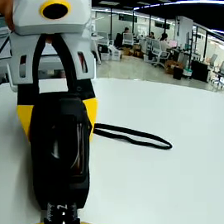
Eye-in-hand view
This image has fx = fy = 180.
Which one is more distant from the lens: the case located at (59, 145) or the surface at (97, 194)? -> Farther: the surface at (97, 194)
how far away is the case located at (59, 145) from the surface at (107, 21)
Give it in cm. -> About 628.9 cm.
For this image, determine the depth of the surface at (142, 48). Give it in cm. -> Roughly 538.7 cm.
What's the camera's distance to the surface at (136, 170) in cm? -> About 19.4 cm from the camera.
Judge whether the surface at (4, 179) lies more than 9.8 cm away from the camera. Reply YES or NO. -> YES
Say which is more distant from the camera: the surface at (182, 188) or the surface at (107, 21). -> The surface at (107, 21) is deeper.
